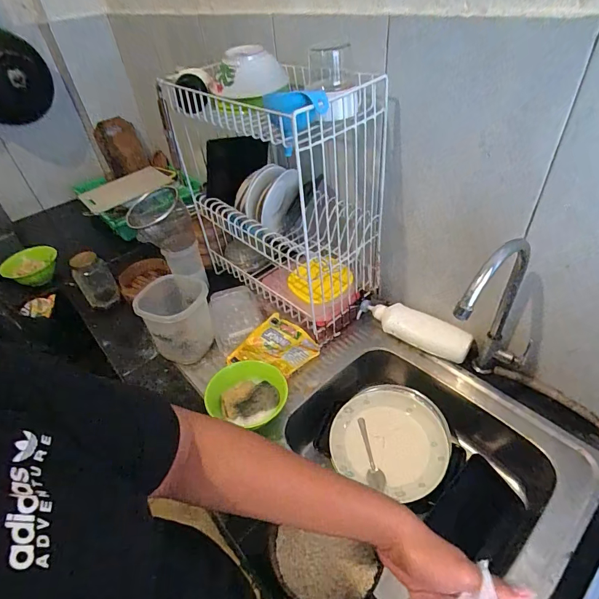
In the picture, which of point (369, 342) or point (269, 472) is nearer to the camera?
point (269, 472)

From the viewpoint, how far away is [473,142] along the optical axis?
61.6 cm

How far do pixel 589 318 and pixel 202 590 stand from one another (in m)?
0.691

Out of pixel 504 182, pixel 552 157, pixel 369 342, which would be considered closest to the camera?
pixel 552 157

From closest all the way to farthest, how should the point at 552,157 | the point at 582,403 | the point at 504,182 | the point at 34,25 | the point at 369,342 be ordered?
1. the point at 552,157
2. the point at 504,182
3. the point at 582,403
4. the point at 369,342
5. the point at 34,25

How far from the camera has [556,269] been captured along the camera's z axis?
1.921ft

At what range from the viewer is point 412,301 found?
33.19 inches

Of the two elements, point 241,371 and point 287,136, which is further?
point 241,371

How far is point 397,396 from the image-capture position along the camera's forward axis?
2.632 ft

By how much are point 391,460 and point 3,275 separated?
1.155 meters

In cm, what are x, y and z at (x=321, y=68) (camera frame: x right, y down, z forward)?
(3.6, -37.7, 61.4)

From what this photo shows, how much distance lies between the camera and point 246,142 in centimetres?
83.9

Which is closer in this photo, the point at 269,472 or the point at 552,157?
the point at 269,472

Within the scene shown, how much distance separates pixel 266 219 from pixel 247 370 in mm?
372

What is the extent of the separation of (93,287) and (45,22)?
0.980m

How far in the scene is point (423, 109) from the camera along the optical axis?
2.105ft

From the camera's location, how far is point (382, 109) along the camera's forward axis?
0.645 metres

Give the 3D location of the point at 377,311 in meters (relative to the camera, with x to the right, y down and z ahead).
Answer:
(0.182, 0.028, 0.879)

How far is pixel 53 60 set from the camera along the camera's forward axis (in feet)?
4.350

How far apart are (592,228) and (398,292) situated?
0.390 metres

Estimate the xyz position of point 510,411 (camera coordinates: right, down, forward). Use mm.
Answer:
(398, 211, 711)

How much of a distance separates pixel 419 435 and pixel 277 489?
1.506ft

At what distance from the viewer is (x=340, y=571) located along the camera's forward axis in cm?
52.6
